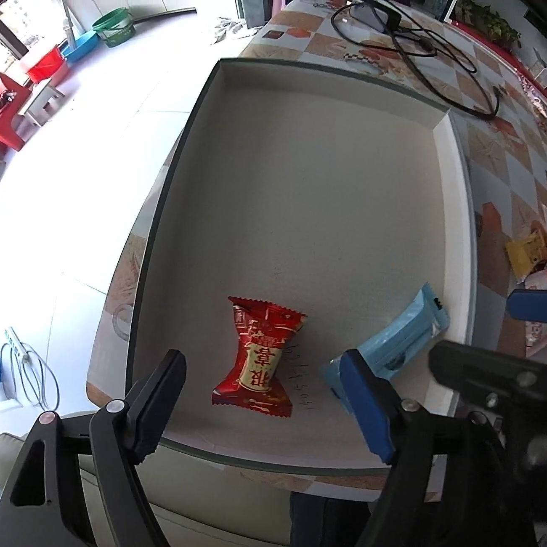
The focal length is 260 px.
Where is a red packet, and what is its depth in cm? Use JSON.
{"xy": [264, 325], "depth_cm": 14.7}
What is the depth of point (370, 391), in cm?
8.4
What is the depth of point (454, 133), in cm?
14.8
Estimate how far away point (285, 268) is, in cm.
17.2
